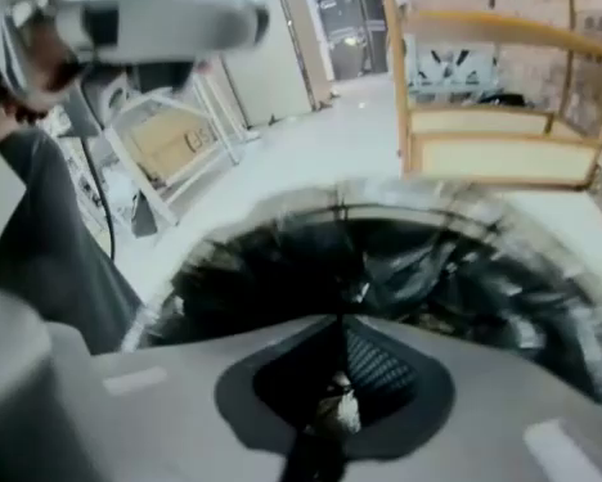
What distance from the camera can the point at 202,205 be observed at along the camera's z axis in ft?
3.25

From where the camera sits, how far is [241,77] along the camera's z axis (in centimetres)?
166.4

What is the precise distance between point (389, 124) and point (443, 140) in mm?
745

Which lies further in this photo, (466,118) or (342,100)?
(342,100)

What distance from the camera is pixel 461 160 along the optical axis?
369 mm

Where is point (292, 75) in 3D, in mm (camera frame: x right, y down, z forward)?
(-142, -1522, 1463)

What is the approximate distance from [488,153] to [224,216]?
934mm

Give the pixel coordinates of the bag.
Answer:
[440, 276]

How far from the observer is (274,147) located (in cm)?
125.4

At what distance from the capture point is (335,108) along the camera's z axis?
158.8 cm

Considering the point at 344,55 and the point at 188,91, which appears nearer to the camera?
the point at 188,91

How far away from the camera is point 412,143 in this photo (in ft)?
1.31

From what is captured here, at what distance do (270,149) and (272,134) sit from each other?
0.46m

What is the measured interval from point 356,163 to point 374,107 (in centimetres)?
100.3

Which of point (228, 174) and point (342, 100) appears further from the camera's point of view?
point (342, 100)

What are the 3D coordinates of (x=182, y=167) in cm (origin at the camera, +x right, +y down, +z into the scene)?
(-66.7, -38.5, 98.1)

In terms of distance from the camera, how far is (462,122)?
1.551ft

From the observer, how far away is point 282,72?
1478mm
